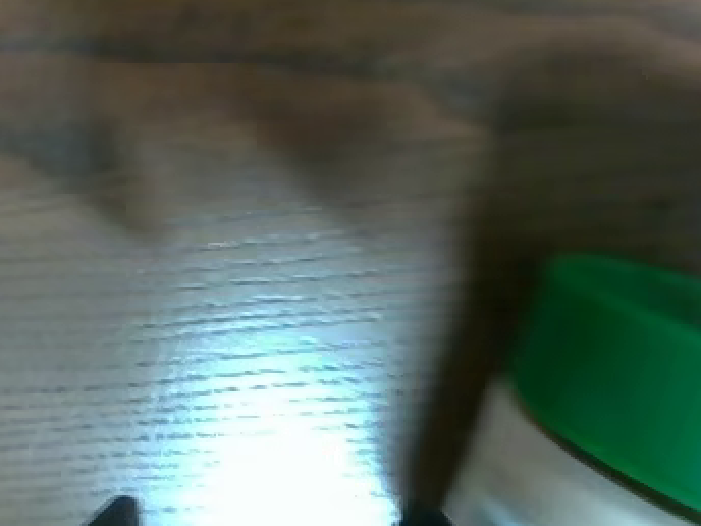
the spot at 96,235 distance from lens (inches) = 5
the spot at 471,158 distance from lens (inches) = 5
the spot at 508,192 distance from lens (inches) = 6
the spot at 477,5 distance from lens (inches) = 5
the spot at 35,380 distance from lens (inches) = 5
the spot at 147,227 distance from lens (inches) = 5
